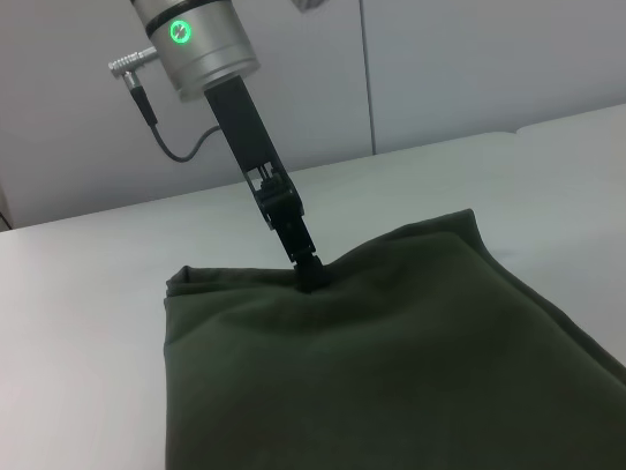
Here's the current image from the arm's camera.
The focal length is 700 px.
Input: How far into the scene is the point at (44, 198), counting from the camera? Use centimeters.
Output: The depth is 75.2 cm.
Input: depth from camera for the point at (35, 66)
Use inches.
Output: Its depth is about 27.7 in.
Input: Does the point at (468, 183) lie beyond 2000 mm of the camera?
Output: No.
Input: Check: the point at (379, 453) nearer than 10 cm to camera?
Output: No.
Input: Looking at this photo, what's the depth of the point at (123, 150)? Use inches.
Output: I'd estimate 29.6 in.
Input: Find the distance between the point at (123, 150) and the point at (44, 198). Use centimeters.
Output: About 9.6 cm apart.
